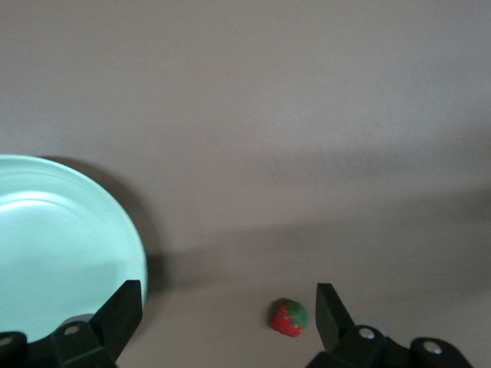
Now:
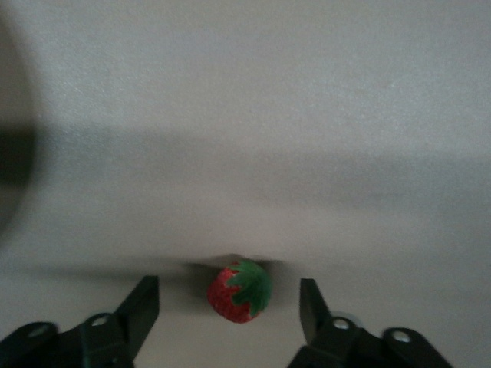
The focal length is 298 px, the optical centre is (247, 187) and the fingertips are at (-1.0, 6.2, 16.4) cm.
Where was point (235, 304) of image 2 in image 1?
[292, 326]
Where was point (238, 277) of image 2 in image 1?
[290, 312]
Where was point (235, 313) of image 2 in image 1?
[296, 331]
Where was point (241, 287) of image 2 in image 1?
[293, 317]
